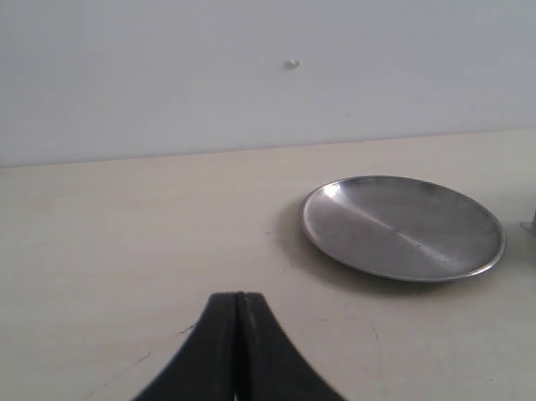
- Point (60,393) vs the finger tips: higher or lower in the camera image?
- Lower.
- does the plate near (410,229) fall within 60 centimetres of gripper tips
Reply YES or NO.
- YES.
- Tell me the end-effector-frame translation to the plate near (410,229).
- Right 18.7 centimetres; down 13.0 centimetres; forward 35.8 centimetres.
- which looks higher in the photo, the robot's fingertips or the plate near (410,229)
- The plate near (410,229).
